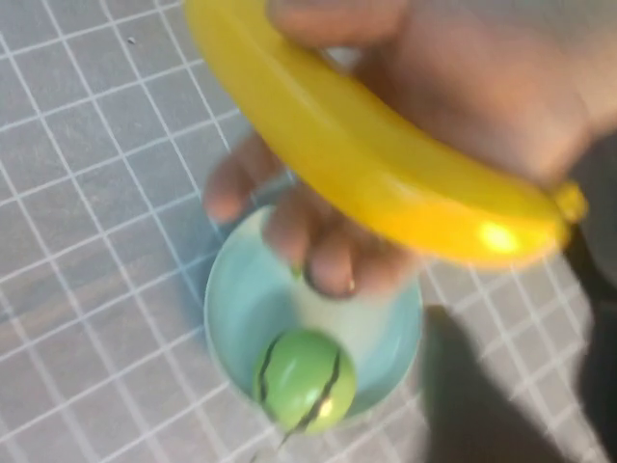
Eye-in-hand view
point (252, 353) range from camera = 45.7 centimetres
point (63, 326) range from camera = 42.2 centimetres
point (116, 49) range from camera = 46.4 centimetres
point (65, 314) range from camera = 42.4 centimetres
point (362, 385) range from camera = 49.4 centimetres
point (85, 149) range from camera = 44.5 centimetres
